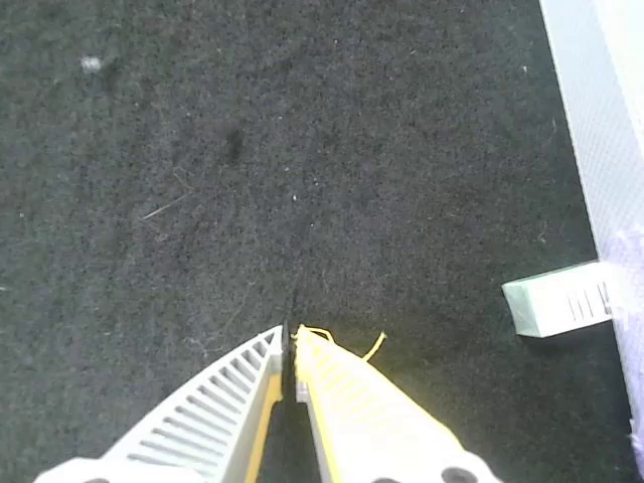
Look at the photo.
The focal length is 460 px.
the pale block measured width = 1.9 centimetres
the pale block z-depth = 14.4 centimetres
